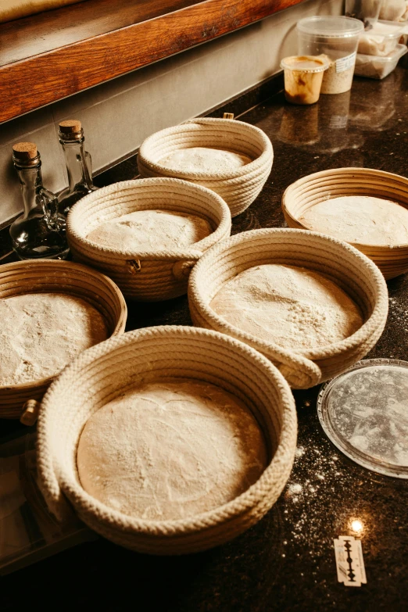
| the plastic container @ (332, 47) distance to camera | 60.1 inches |
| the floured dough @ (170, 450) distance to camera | 28.1 inches |
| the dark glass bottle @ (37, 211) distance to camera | 38.7 inches |
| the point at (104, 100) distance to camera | 45.7 inches |
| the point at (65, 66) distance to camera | 37.1 inches |
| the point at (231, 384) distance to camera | 30.4 inches |
